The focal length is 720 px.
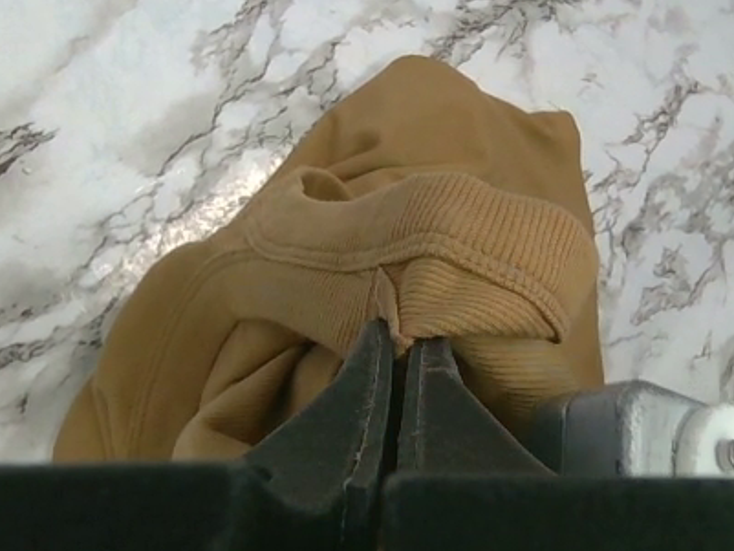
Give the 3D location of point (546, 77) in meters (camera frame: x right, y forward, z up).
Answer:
(0.115, 0.447, 0.127)

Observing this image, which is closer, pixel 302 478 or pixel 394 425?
pixel 302 478

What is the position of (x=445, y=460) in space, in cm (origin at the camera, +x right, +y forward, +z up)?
(0.9, 8.0, -2.1)

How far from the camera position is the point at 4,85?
316 mm

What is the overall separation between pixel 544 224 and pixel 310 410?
0.071 m

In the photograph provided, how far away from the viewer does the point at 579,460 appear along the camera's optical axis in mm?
119

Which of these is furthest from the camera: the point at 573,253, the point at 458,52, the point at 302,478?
the point at 458,52

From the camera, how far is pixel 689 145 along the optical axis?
19.46 inches

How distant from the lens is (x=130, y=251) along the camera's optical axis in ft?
1.072

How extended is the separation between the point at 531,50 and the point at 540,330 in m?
0.344

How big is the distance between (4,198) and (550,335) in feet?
0.825

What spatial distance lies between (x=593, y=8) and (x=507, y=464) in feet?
1.539

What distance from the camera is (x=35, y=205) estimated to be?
31.4 centimetres

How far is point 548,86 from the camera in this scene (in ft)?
1.463

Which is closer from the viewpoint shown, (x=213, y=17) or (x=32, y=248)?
(x=32, y=248)

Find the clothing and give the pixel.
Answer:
(434, 171)

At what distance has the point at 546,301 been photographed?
5.67 inches

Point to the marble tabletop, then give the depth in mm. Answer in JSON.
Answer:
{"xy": [68, 22], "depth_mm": 330}

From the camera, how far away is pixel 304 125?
1.217 feet
